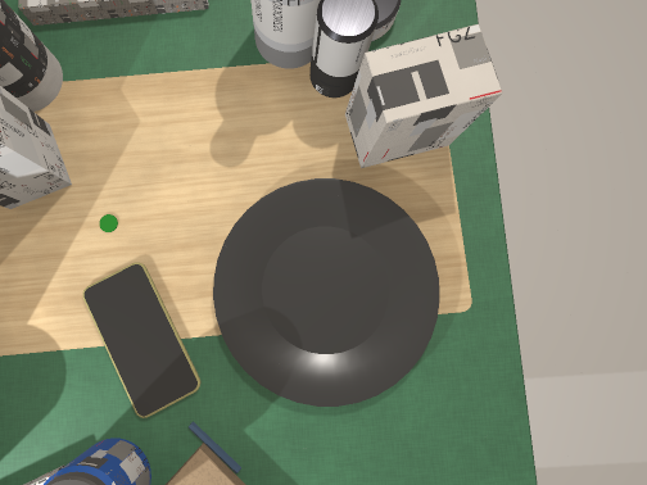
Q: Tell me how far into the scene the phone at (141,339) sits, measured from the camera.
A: 54.3 centimetres.
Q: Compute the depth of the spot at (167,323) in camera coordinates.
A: 54.6 centimetres.
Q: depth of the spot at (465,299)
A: 58.0 centimetres.
